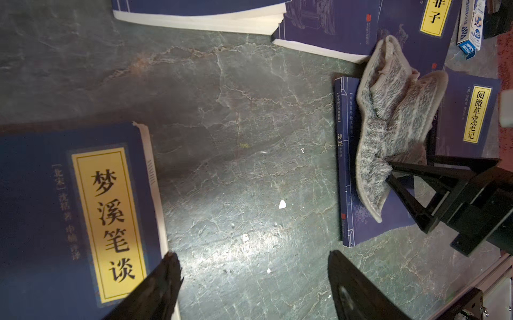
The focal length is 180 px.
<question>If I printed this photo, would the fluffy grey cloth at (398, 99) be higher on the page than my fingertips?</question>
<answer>yes</answer>
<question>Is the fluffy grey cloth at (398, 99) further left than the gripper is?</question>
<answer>no</answer>
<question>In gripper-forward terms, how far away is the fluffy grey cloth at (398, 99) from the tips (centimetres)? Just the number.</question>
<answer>16.2</answer>
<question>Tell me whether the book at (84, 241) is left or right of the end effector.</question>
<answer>left</answer>
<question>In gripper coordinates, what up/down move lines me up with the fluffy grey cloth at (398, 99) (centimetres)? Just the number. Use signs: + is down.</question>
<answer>-5.0</answer>
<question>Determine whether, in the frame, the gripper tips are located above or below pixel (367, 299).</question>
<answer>above</answer>
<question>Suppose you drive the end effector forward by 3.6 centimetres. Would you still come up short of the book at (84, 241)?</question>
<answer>no</answer>
